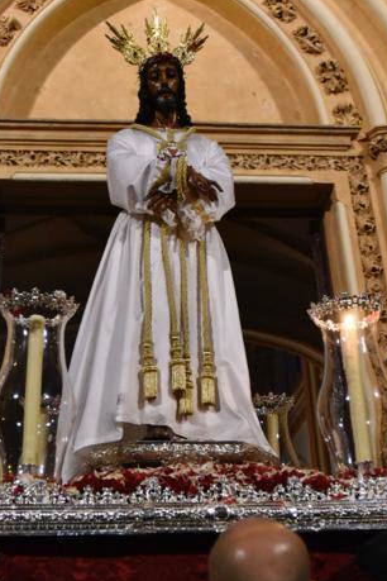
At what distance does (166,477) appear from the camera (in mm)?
3493

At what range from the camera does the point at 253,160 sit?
268 inches

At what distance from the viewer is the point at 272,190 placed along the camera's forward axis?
6784 mm

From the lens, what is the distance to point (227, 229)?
8772 millimetres

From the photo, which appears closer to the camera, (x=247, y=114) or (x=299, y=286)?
(x=247, y=114)

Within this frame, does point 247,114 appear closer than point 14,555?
No

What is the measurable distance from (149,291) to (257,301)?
5030 millimetres

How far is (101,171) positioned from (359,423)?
10.7ft

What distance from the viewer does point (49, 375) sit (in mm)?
4294

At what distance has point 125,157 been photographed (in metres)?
5.25

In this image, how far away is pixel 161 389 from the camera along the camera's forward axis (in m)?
4.62

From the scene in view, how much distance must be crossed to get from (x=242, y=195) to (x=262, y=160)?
12.3 inches

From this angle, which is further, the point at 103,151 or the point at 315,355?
the point at 315,355

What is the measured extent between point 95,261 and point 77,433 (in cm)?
489

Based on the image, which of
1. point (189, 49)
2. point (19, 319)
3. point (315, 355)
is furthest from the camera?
point (315, 355)

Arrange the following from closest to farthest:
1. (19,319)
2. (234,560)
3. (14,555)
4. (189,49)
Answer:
(234,560)
(14,555)
(19,319)
(189,49)

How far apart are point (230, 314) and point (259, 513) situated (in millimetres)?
2030

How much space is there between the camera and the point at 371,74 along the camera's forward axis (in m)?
7.06

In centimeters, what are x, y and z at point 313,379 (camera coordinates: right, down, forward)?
(123, 91, 937)

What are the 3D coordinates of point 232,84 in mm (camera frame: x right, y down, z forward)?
(324, -1734, 7599)

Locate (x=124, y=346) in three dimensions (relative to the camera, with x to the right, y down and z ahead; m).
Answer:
(-0.37, 0.30, 4.85)

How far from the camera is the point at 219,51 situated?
25.6ft

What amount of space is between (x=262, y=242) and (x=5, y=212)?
288 centimetres
